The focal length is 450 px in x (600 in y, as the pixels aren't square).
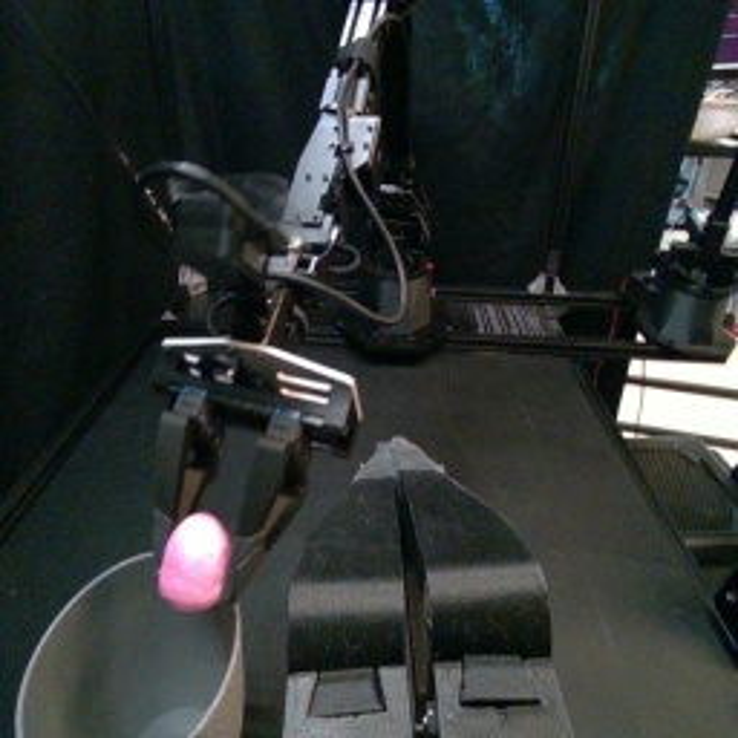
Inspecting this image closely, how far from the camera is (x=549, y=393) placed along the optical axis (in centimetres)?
65.4

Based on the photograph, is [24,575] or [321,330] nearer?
[24,575]

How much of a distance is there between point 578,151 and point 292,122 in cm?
57.3

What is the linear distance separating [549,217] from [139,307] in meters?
0.80

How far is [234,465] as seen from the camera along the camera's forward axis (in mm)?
552

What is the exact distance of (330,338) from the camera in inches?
31.19

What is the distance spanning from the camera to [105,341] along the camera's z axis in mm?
692

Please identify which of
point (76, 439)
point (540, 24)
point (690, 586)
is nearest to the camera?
point (690, 586)

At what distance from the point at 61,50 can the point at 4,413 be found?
378mm

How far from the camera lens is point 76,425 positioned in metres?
0.59

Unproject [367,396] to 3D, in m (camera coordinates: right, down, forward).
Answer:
(-0.002, 0.030, 0.657)

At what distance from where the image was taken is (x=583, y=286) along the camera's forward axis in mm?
973

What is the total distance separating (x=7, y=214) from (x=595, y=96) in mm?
953

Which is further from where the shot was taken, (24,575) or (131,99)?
(131,99)

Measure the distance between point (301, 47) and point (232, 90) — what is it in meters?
0.15

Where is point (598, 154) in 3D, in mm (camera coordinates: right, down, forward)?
(461, -323, 899)

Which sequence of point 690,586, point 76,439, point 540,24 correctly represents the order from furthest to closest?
point 540,24, point 76,439, point 690,586

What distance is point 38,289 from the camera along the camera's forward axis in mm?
569

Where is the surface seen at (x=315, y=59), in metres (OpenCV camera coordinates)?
(-0.104, -0.453, 0.875)

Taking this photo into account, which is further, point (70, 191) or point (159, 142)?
point (159, 142)

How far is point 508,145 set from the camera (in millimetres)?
884

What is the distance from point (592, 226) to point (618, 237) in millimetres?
54

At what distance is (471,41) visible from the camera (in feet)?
2.73
